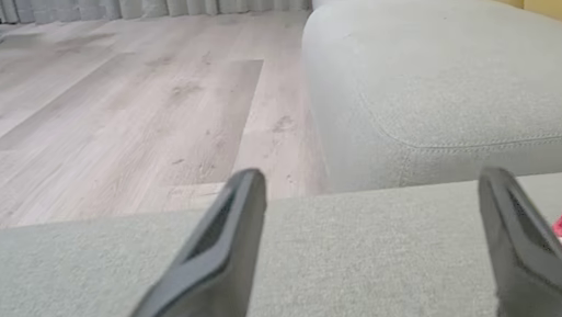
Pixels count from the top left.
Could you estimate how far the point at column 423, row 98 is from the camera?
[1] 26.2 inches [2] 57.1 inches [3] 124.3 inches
[1]
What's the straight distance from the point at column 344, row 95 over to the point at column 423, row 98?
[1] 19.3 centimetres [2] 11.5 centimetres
[1]
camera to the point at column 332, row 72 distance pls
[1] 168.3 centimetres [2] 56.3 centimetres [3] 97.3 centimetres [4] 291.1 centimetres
[3]
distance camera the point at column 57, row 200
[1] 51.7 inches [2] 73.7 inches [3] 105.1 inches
[1]
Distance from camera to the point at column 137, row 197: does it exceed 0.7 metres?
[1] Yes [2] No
[1]
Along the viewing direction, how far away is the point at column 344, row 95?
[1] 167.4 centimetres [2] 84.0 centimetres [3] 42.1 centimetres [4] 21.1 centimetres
[2]
